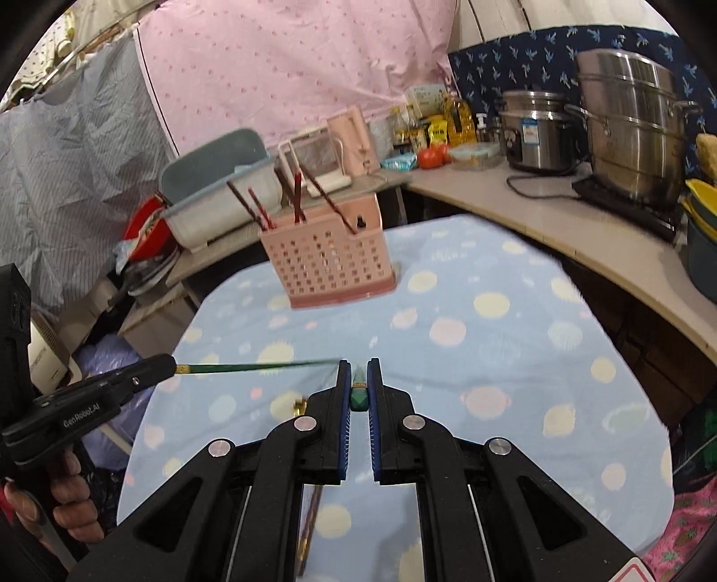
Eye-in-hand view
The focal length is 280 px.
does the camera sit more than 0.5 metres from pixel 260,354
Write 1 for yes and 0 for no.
0

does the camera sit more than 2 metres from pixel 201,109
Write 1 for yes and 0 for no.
0

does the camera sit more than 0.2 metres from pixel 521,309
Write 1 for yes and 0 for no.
1

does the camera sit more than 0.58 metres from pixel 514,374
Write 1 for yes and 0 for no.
0

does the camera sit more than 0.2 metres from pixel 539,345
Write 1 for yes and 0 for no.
1

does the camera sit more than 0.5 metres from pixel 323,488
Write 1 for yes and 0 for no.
0

